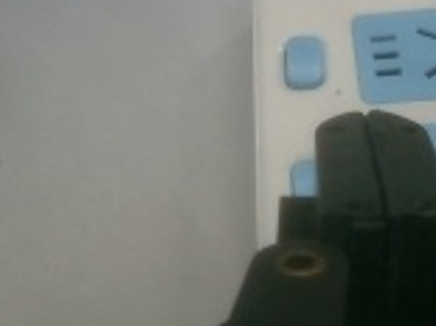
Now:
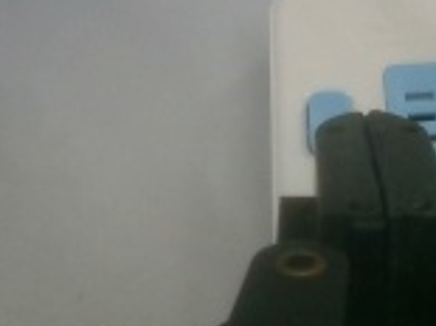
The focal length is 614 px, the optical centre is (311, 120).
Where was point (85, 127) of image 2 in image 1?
[87, 86]
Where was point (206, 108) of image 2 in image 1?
[196, 67]
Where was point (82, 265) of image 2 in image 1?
[84, 201]
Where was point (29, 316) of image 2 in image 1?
[35, 245]
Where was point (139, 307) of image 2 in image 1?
[136, 235]
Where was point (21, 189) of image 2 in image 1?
[28, 139]
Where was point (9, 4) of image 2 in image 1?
out of view
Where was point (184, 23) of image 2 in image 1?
out of view
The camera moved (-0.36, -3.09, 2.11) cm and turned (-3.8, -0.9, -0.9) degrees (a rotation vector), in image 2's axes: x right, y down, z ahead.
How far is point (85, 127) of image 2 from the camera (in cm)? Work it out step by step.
Same point in image 1: (87, 86)
Lens distortion: small
With the camera's turn undone = (87, 86) rotated by (3.8, 0.9, 0.9) degrees = (97, 42)
Parallax in y = 42 - 127 = -85 px
Pixels from centre = 42 - 120 = -78 px
Depth = (focal length · move down - pixels from centre · move ahead) / parallax = (614 · (-3.09) - (-78) · 2.11) / (-85) = (-1897.26 - (-164.58)) / (-85) = -1732.68 / (-85) = 20.4 cm
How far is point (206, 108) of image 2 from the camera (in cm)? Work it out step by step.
Same point in image 1: (196, 67)
Lens distortion: small
With the camera's turn undone = (196, 67) rotated by (3.8, 0.9, 0.9) degrees = (206, 24)
Parallax in y = 24 - 108 = -84 px
Pixels from centre = 24 - 120 = -96 px
Depth = (focal length · move down - pixels from centre · move ahead) / parallax = (614 · (-3.09) - (-96) · 2.11) / (-84) = (-1897.26 - (-202.56)) / (-84) = -1694.7 / (-84) = 20.2 cm
